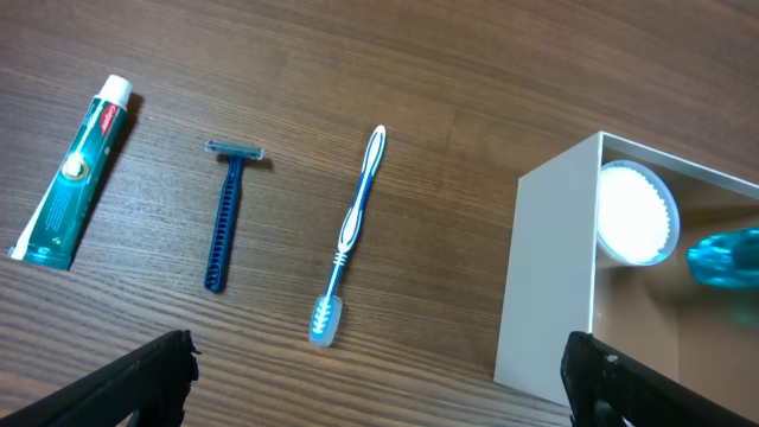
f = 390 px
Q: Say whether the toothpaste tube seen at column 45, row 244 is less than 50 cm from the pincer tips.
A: Yes
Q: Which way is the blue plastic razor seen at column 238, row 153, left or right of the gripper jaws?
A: left
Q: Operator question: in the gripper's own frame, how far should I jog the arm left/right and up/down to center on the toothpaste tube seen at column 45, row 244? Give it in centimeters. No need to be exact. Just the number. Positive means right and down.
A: [-23, 6]
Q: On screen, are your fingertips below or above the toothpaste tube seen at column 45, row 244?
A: Below
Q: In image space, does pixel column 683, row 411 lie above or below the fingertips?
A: Below
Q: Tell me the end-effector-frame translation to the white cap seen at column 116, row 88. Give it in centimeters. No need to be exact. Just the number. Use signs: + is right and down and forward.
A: [-20, -3, 22]
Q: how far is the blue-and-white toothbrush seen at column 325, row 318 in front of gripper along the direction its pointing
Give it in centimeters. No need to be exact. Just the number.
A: 14
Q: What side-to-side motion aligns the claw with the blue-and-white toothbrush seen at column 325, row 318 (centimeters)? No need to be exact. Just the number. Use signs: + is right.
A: -4
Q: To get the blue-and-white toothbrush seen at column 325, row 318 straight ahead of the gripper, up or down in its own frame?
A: down
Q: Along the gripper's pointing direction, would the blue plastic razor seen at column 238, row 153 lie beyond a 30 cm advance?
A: No
